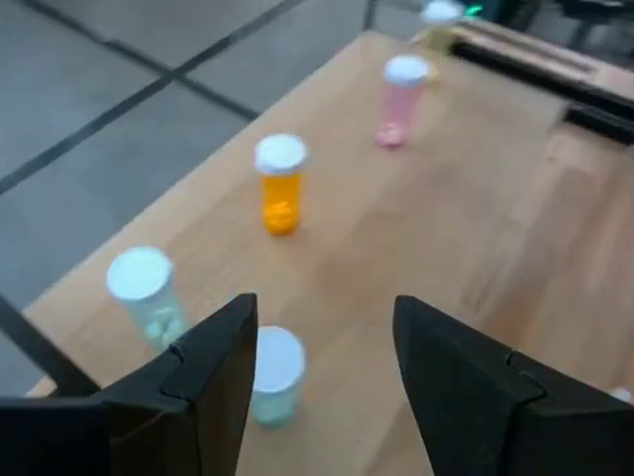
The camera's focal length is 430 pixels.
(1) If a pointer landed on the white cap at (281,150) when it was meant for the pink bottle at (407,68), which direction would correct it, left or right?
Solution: right
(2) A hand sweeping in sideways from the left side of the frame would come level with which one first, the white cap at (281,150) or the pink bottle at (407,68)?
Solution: the white cap
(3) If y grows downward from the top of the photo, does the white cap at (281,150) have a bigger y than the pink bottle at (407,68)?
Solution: yes
